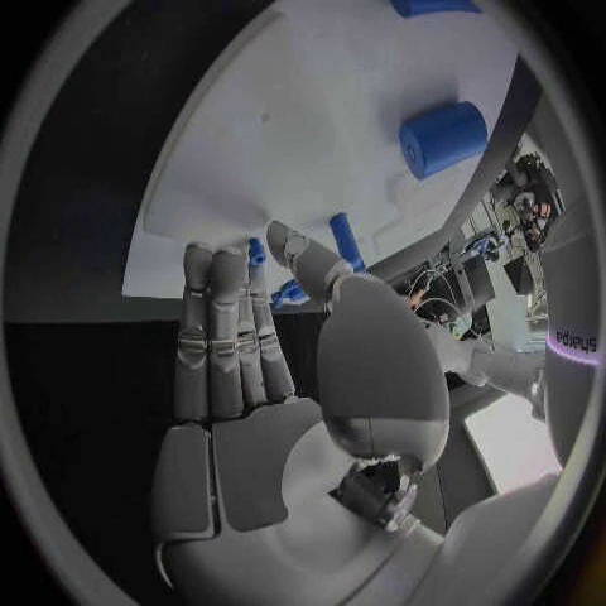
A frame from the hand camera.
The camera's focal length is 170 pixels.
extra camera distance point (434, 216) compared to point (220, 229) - 4.3 inches
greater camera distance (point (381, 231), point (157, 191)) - Point (381, 231)
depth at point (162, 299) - 7.9 inches
